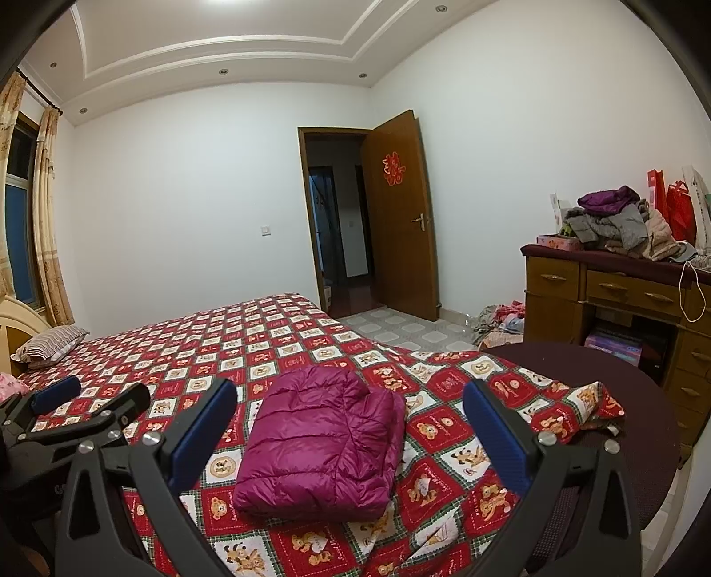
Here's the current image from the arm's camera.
Work out which of the wooden dresser seen at (577, 284) and the spot at pixel (506, 296) is closer to the camera.
Answer: wooden dresser seen at (577, 284)
What distance is there between the wooden dresser seen at (577, 284) and the spot at pixel (419, 501), in feet? Number only.
Answer: 3.0
Range to the red bear-print bedspread seen at (310, 328), in feet? Number only.
Answer: 2.7
At what distance from the camera does the spot at pixel (419, 501) appear, in feet? Number only.
Answer: 0.8
The red bear-print bedspread seen at (310, 328) to the spot at pixel (125, 243), how far, in feet? Number only.
Answer: 6.3
Tell me the distance from the camera to the spot at pixel (298, 225). Report lengths in feet. Number only.
Answer: 7.2
Give the depth of the spot at pixel (388, 252) relative to the camera. Report lengths in feet. Number only.
Answer: 8.4
